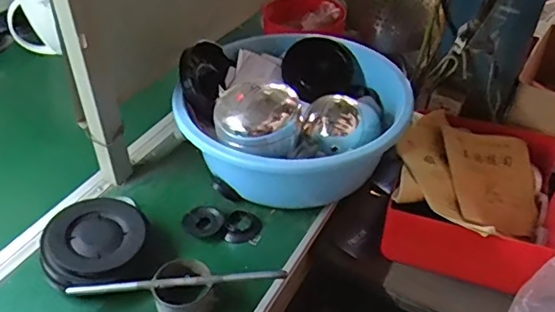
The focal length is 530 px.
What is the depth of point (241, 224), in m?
0.83
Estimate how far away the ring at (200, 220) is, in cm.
82.6
